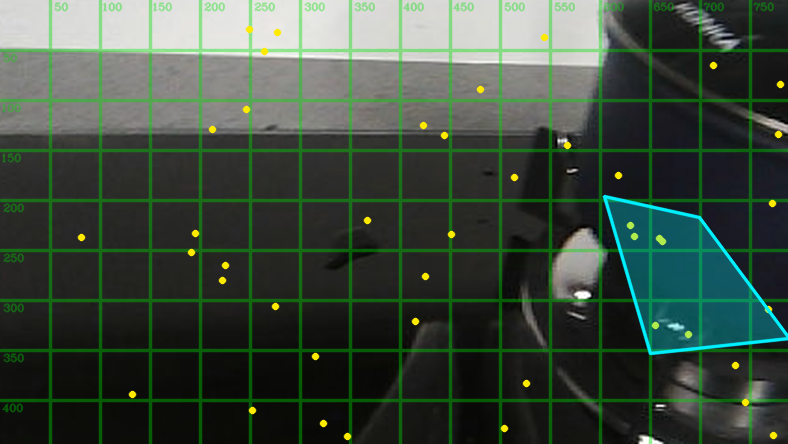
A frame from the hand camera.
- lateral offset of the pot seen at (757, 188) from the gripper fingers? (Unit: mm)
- 94 millimetres to the right.
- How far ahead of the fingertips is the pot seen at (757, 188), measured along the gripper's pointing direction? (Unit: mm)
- 176 millimetres.
